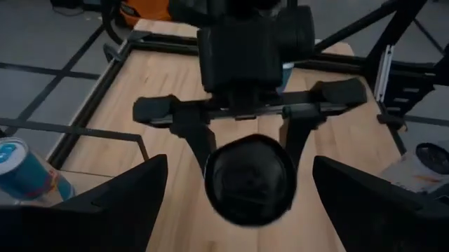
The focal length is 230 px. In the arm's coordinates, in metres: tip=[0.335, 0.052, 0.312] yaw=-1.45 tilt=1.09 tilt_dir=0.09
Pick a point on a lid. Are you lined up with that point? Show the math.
Lid: at (12, 148)
Going straight down, the gripper lands at: (241, 196)
Offset right in the image ~ -0.250 m
Offset up in the image ~ 0.100 m
Image right, in the arm's axes = (cos(yaw), sin(yaw)) = (cos(-1.45), sin(-1.45)) = (0.121, -0.993)
Image up, in the arm's axes = (-sin(yaw), cos(yaw)) = (0.993, 0.121)
Move = offset right * image right + offset up * image up = -0.250 * (0.121, -0.993) + 0.100 * (0.993, 0.121) = (0.069, 0.260) m
New position = tip + move = (0.335, 0.052) + (0.069, 0.260) = (0.404, 0.312) m
Distance to move = sqrt(0.069**2 + 0.260**2) = 0.269 m
Lined up (within 0.02 m)? 0.269 >= 0.02, so no
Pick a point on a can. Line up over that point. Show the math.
Can: at (33, 182)
Going straight down, the gripper lands at: (241, 196)
Offset right in the image ~ -0.239 m
Offset up in the image ~ 0.078 m
Image right, in the arm's axes = (cos(yaw), sin(yaw)) = (cos(-1.45), sin(-1.45)) = (0.121, -0.993)
Image up, in the arm's axes = (-sin(yaw), cos(yaw)) = (0.993, 0.121)
Move = offset right * image right + offset up * image up = -0.239 * (0.121, -0.993) + 0.078 * (0.993, 0.121) = (0.049, 0.247) m
New position = tip + move = (0.335, 0.052) + (0.049, 0.247) = (0.384, 0.299) m
Distance to move = sqrt(0.049**2 + 0.247**2) = 0.252 m
Already lined up (within 0.02 m)? 0.252 >= 0.02, so no
